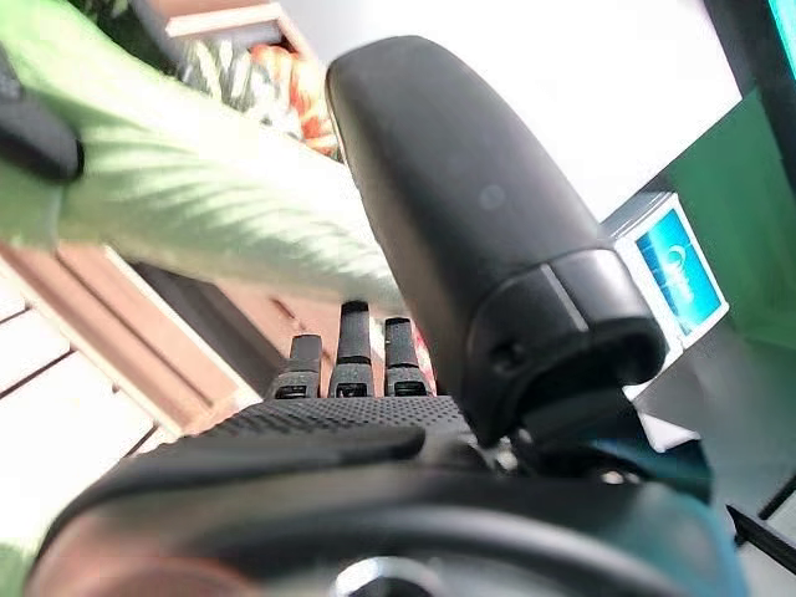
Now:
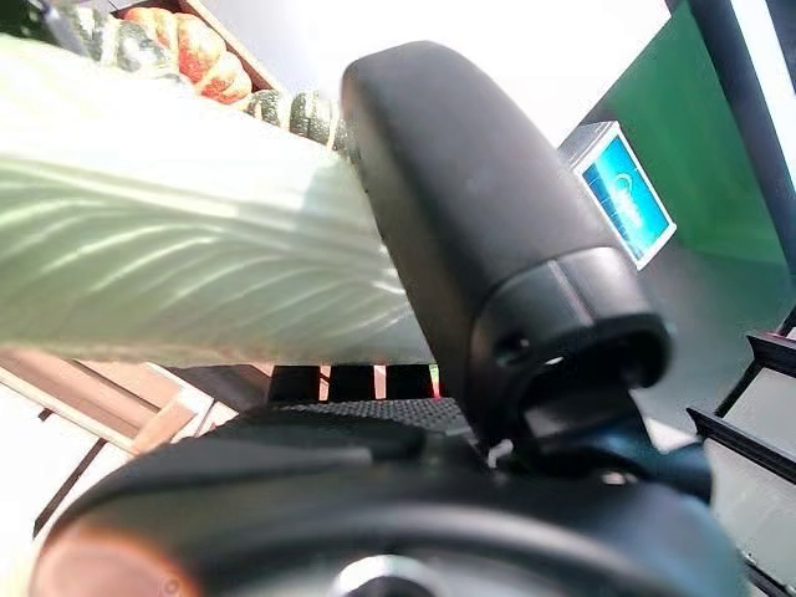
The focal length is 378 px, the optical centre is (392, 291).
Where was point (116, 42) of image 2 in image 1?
[246, 78]
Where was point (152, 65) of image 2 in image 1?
[268, 100]
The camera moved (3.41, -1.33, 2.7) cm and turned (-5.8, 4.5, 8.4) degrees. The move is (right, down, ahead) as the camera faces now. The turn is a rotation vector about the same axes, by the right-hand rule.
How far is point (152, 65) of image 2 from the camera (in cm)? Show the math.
Match in image 1: (268, 100)
Lens distortion: small
Corrected for the turn = (268, 100) rotated by (5.8, -4.5, -8.4) degrees = (193, 67)
Shift in x = 193 - 152 = 41 px
Pixels from centre = 193 - 392 = -199 px
Depth = (focal length · move right - pixels from centre · move ahead) / shift = (378 · 3.41 - (-199) · 2.7) / 41 = (1288.98 - (-537.3)) / 41 = 1826.28 / 41 = 44.5 cm
